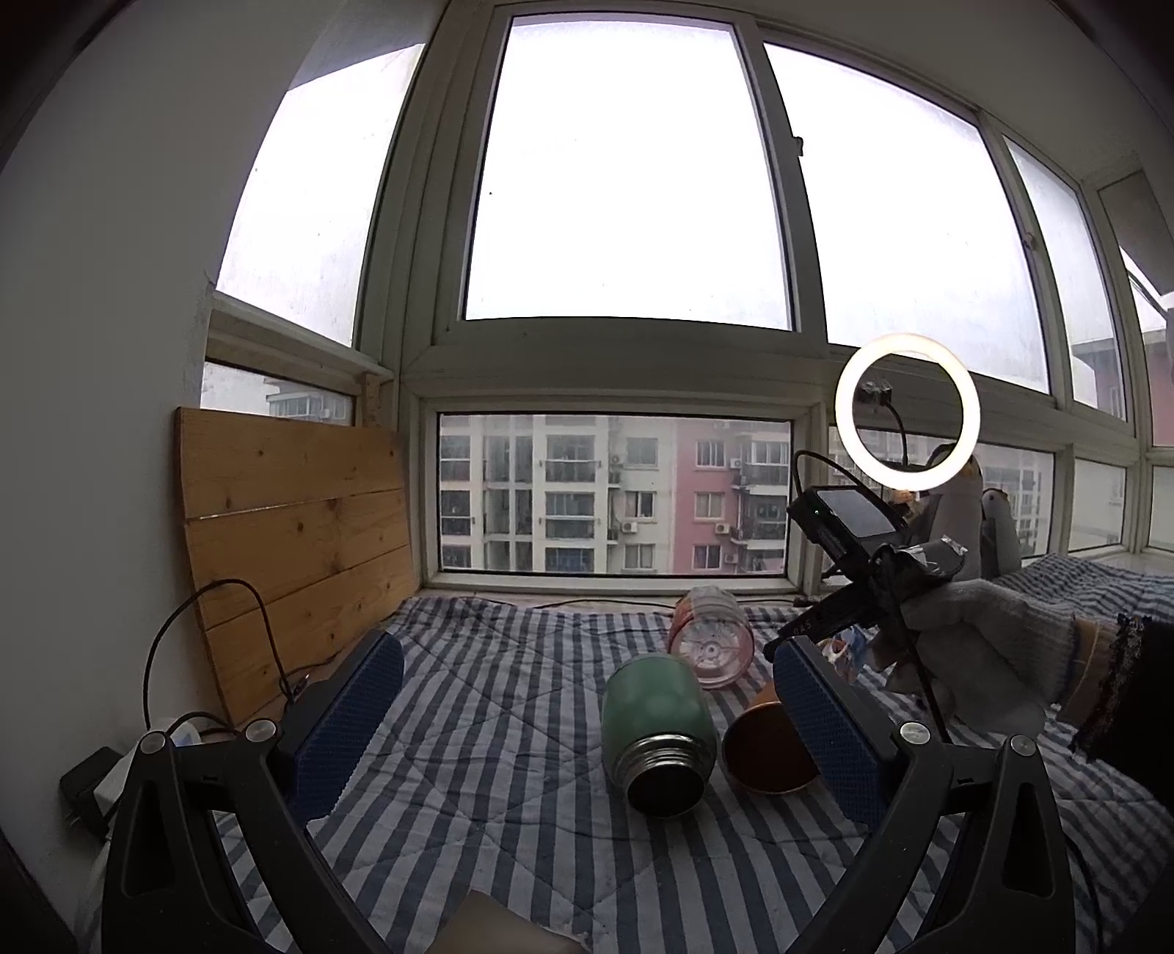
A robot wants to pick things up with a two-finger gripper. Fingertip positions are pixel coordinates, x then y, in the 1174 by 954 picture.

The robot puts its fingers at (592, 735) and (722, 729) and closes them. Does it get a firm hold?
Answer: Yes

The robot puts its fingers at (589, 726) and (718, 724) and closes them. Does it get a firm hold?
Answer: Yes

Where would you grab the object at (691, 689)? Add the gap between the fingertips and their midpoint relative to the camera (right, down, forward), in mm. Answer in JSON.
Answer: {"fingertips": [[587, 729], [720, 723]], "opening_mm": 90, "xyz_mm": [44, 151, 270]}

